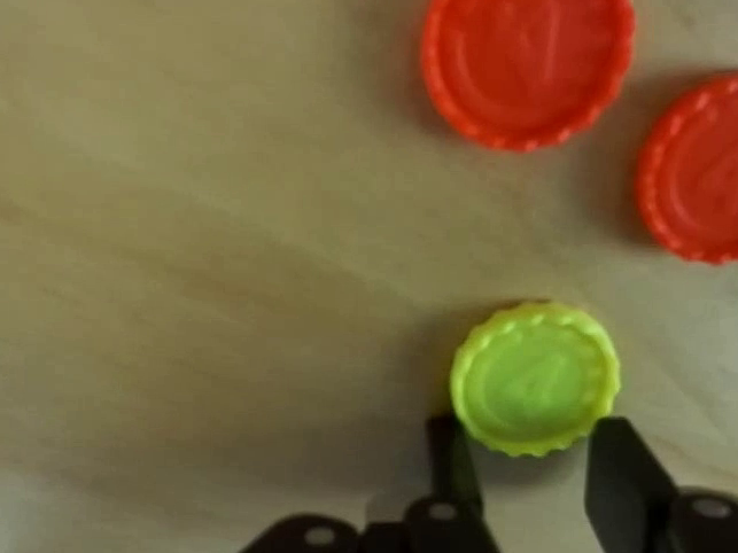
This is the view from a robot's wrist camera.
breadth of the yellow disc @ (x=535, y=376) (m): 0.033
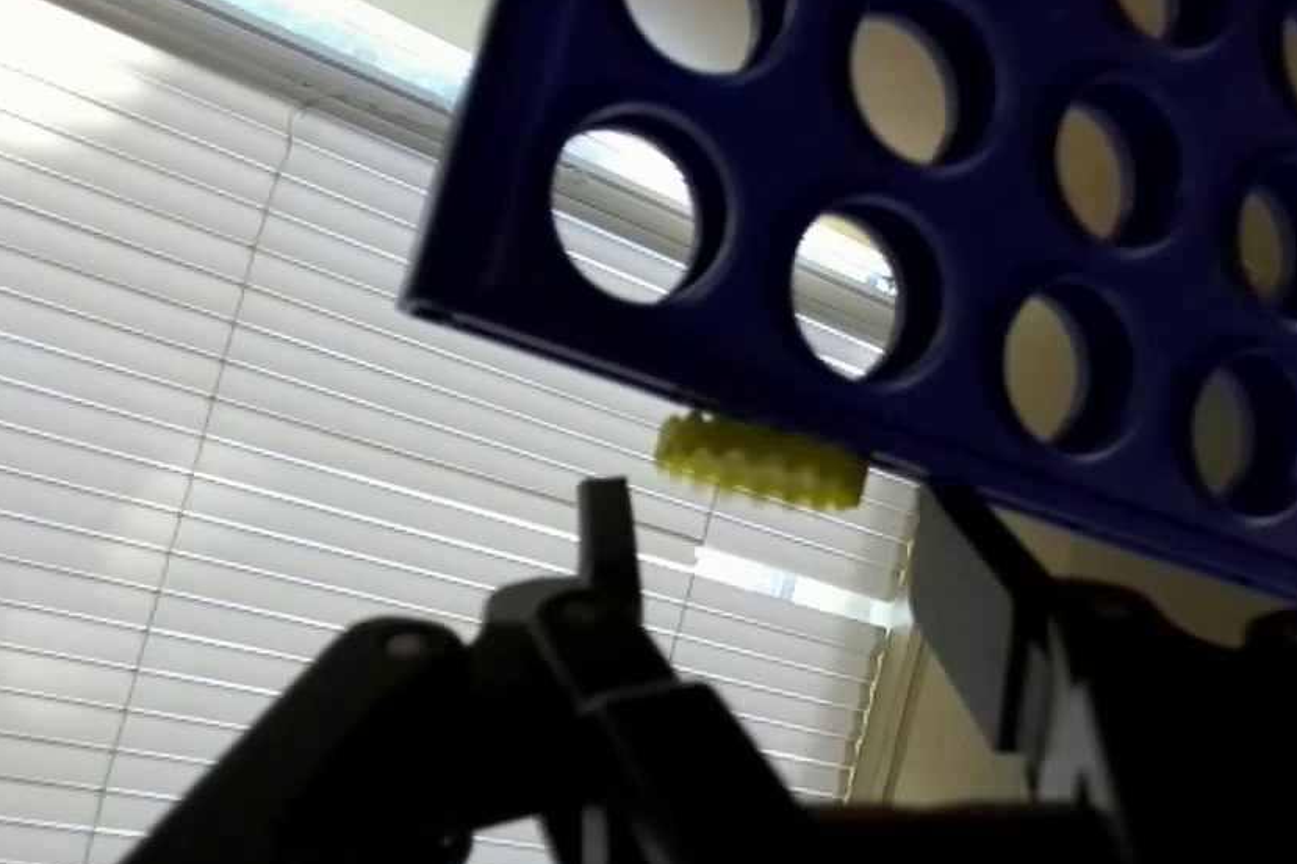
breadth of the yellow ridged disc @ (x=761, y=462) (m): 0.011
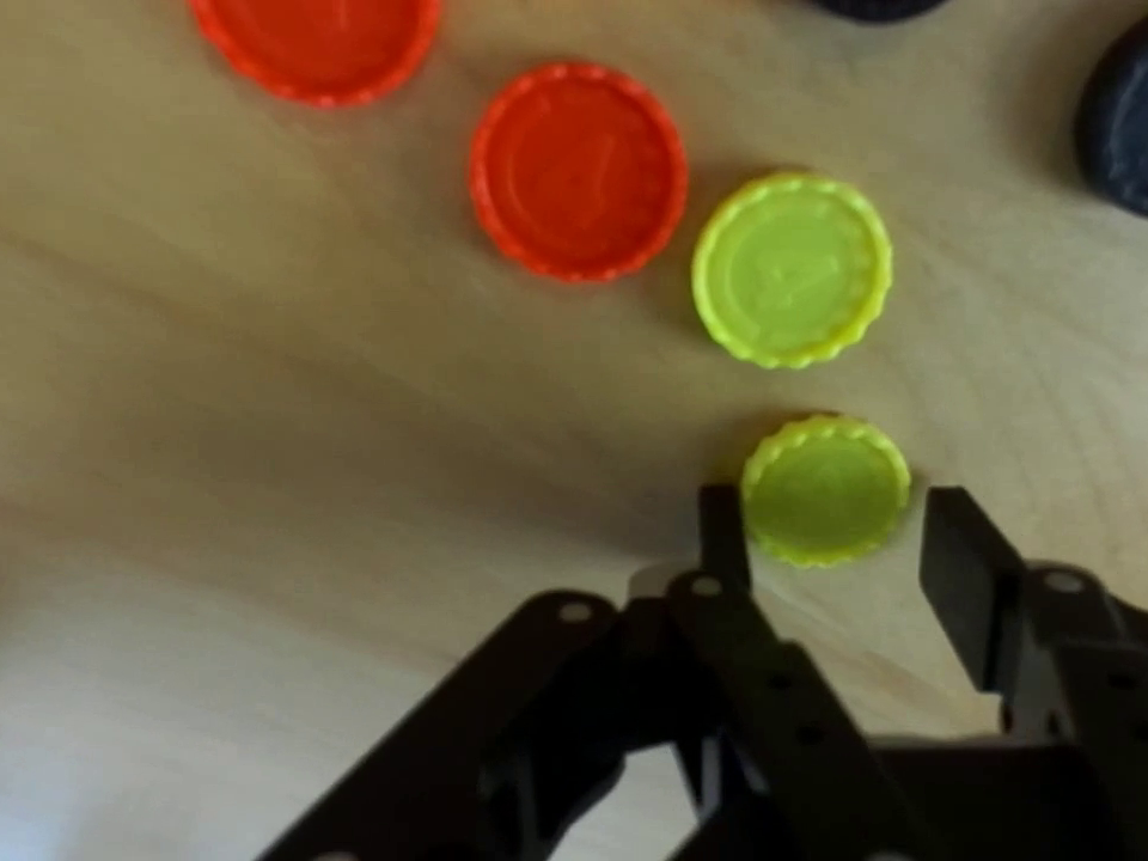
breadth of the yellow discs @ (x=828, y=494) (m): 0.032
